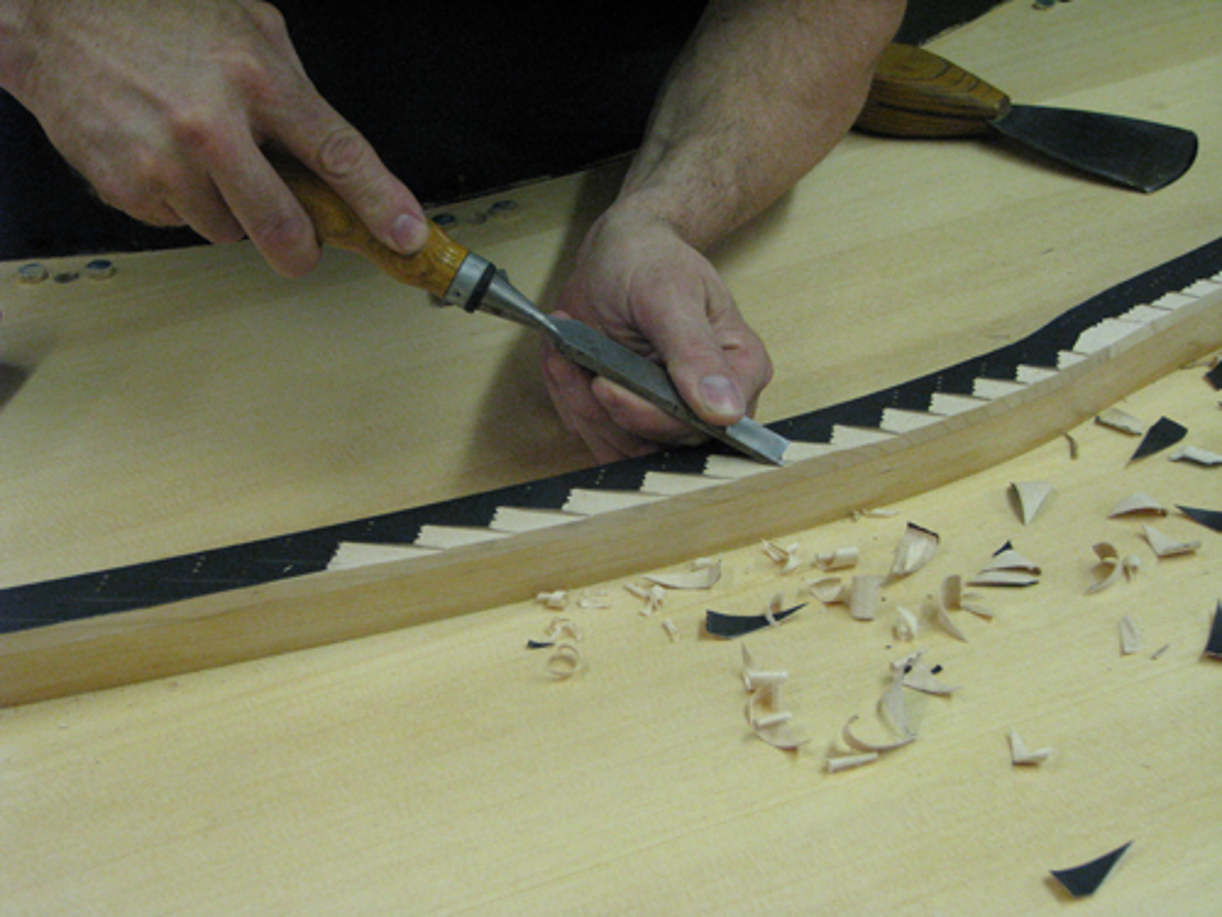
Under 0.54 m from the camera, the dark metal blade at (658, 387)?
no
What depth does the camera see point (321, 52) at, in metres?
0.833 m
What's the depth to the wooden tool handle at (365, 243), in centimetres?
67.4 cm
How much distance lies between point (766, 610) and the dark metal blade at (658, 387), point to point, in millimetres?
103 mm
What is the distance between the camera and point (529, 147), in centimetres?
91.0 cm
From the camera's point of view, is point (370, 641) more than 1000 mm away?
no
